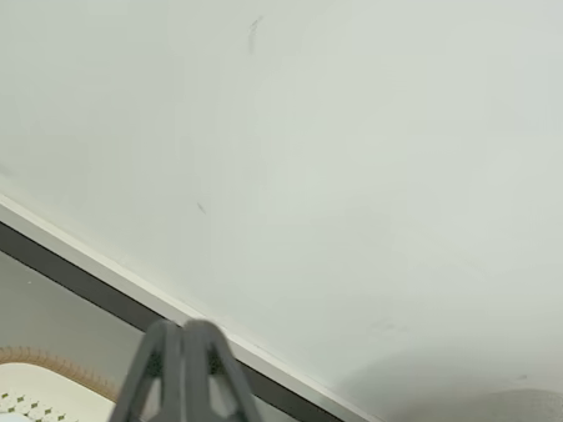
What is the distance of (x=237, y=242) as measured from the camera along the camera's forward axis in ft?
2.29

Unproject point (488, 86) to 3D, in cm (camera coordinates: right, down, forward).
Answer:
(18.4, -11.1, 61.7)

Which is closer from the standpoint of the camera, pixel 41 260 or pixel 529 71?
pixel 529 71

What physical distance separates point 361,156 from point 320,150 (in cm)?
4.2

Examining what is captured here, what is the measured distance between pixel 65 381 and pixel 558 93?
51.0 centimetres

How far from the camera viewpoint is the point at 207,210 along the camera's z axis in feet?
2.21

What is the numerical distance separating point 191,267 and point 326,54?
0.919 feet

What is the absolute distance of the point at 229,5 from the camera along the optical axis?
1.834 feet

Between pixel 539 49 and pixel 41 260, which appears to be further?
pixel 41 260

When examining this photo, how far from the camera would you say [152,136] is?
62.1 cm

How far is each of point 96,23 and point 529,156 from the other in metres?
0.43

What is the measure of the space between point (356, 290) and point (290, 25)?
320 millimetres

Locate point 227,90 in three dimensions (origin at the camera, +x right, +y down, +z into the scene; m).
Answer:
(-0.053, -0.114, 0.601)

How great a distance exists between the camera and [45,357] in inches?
17.36

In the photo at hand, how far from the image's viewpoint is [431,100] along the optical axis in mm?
620

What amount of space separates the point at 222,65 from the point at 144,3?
89 millimetres

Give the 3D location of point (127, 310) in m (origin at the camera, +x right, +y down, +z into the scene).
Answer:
(-0.190, 0.122, 0.739)

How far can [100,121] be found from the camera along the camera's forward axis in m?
0.61

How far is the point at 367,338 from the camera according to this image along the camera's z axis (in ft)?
2.59

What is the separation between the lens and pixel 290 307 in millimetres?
755
